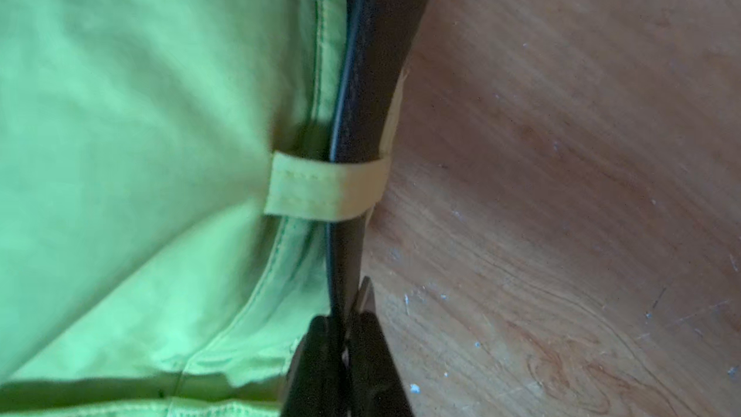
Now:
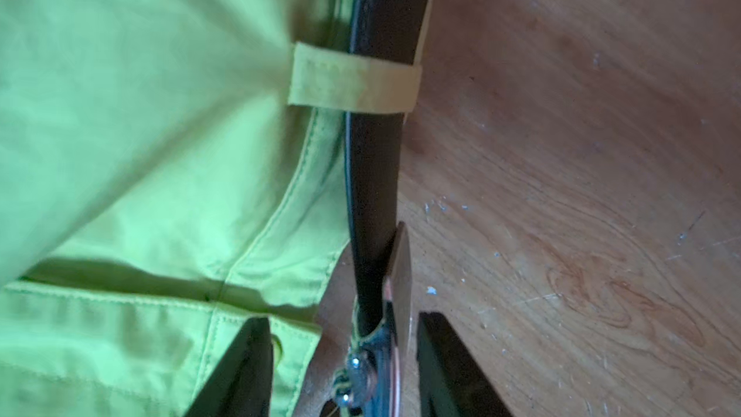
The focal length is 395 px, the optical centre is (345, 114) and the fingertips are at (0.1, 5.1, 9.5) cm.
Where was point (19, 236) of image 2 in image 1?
out of view
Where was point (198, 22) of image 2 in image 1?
[174, 134]
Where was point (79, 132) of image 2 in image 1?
[35, 255]
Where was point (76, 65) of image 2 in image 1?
[36, 182]
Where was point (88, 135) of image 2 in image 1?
[46, 257]
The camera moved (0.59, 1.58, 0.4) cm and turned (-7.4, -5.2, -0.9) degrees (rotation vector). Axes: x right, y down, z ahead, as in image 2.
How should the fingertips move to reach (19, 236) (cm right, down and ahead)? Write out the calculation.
Same point in image 1: out of view, so can't triangulate
Estimated depth ≈ 9.5 cm
Right of the camera = (x - centre x) × depth / focal length = (19 - 345) × 9.5 / 395 = -7.8 cm
Down from the camera = (y - centre y) × depth / focal length = (236 - 114) × 9.5 / 395 = 2.9 cm
Offset = (right, down, depth) - fingertips = (-7.8, 2.9, 9.5) - (0.1, 5.1, 9.5) = (-7.9, -2.2, 0.0) cm
Would closing now pinch that exact spot? no
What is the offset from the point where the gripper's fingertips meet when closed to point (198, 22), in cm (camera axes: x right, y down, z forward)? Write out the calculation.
Same point in image 1: (174, 134)
Lens distortion: small, but non-square pixels can throw off triangulation
Estimated depth ≈ 8.0 cm
Right of the camera ≈ -3.0 cm
Down from the camera ≈ -1.7 cm
Offset = (right, down, depth) - fingertips = (-3.0, -1.7, 8.0) - (0.1, 5.1, 9.5) = (-3.1, -6.8, -1.5) cm
Would closing now pinch that exact spot? no
